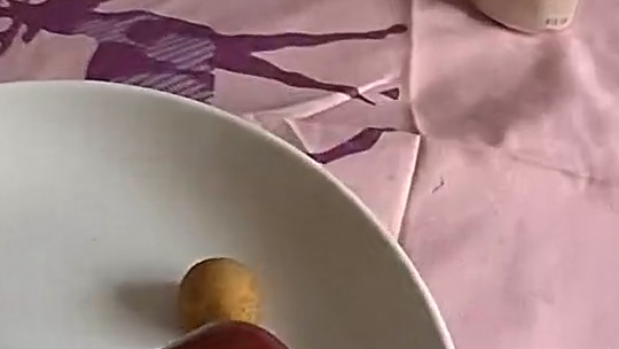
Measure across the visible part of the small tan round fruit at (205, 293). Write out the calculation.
True span ~ 2.3 cm
Opposite edges: (178, 297), (256, 287)
Span in the image = sqrt((256 - 178)**2 + (297 - 287)**2) = 79 px
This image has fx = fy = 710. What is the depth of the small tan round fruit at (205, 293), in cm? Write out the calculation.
Depth = focal length * true span / span in the image = 710 * 2.3 / 79 = 20.7 cm
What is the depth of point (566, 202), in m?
0.247
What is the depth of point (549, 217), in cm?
24.4
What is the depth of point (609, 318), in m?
0.218
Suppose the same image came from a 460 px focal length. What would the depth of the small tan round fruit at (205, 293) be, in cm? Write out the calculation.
Depth = focal length * true span / span in the image = 460 * 2.3 / 79 = 13.4 cm
